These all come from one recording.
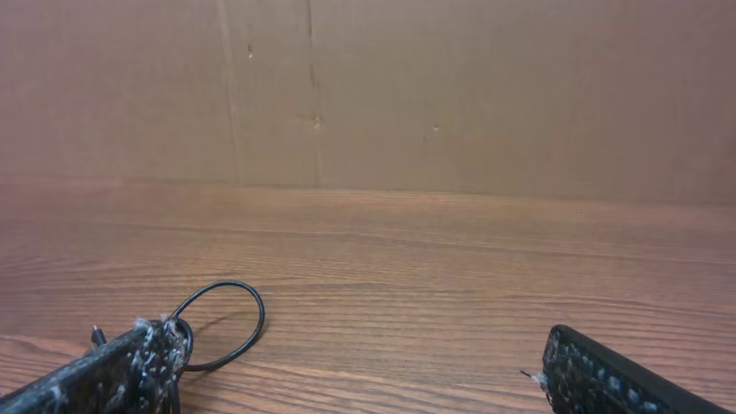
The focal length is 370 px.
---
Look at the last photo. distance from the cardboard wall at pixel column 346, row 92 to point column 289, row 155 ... 148 mm
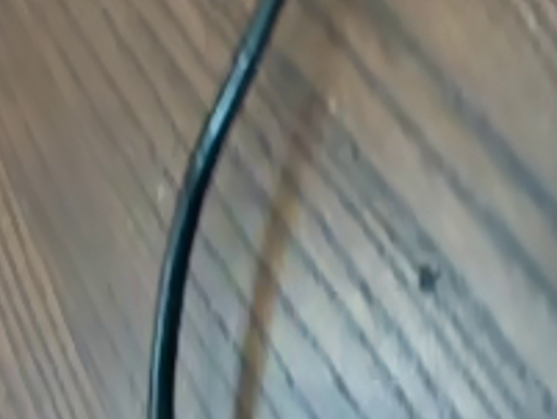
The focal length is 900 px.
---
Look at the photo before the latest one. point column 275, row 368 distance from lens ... 311 mm
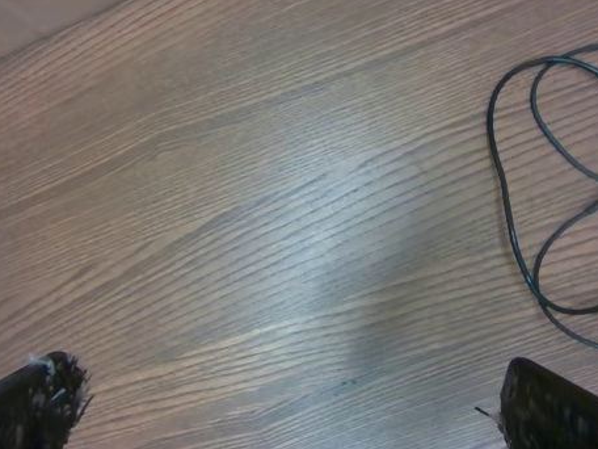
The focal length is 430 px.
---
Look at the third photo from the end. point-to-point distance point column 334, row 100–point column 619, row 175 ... 463 mm
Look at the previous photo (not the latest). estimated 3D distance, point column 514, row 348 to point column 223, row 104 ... 70 mm
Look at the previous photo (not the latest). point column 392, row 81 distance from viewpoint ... 160 mm
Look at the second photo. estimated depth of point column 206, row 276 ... 185 mm
